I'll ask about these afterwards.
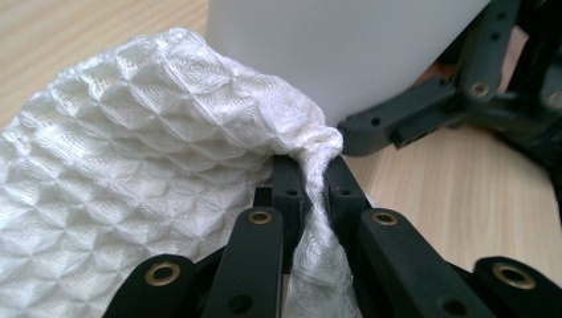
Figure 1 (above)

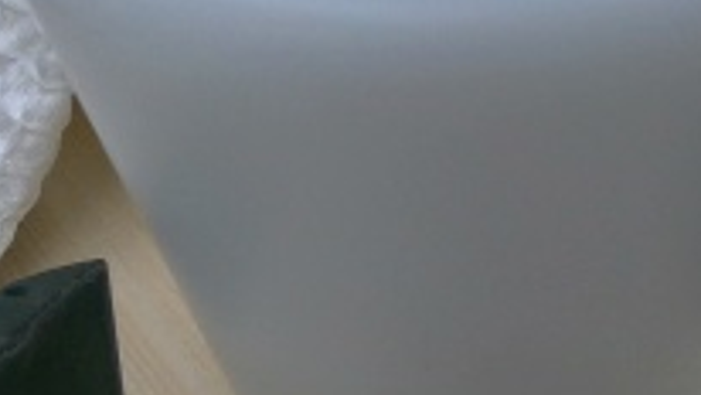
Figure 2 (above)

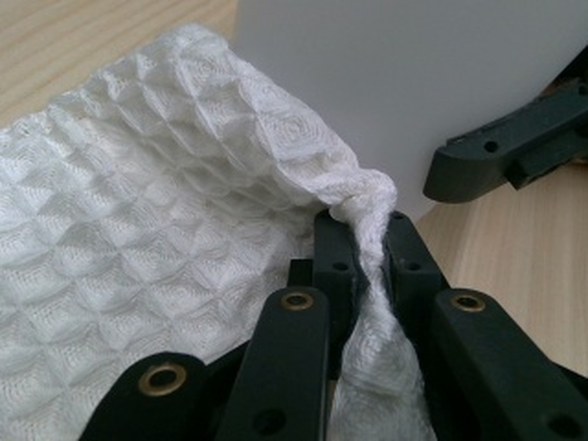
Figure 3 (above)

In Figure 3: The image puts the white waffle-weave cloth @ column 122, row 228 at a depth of 10.7 cm.
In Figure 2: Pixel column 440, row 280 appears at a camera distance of 6.3 cm.
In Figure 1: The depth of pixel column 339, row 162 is 9.6 cm.
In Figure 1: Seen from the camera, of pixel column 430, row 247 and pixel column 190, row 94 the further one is pixel column 190, row 94.
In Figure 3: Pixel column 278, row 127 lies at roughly 9.4 cm from the camera.
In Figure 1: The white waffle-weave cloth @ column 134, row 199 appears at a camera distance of 9.4 cm.
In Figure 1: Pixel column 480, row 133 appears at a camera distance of 23.5 cm.
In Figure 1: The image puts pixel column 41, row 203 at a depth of 8.7 cm.
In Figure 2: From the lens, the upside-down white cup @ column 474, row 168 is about 5.3 cm away.
